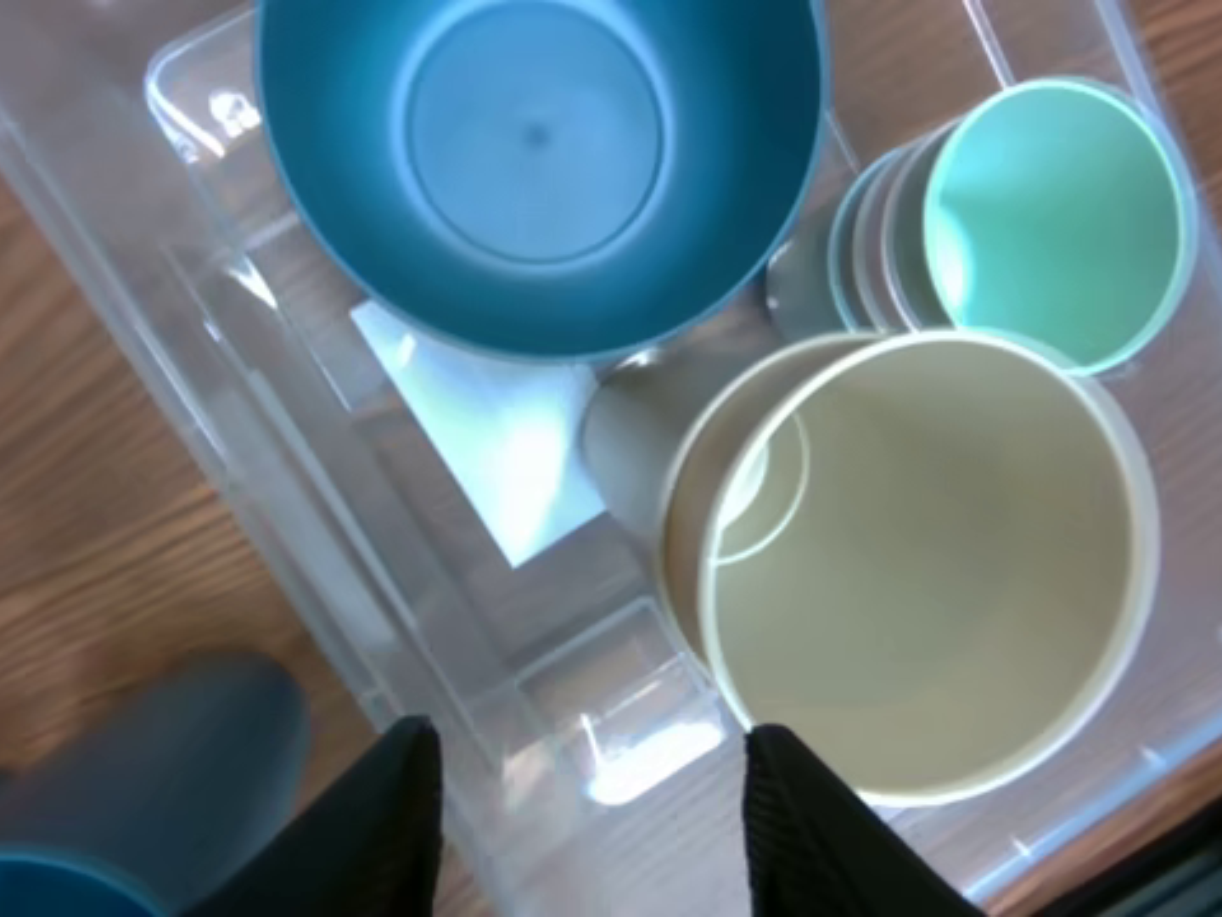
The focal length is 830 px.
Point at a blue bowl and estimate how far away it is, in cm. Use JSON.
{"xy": [548, 151], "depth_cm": 30.7}
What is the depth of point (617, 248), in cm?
31.1
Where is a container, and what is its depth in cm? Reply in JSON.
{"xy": [520, 645], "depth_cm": 35.5}
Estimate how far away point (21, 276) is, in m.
0.31
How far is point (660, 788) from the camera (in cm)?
37.1
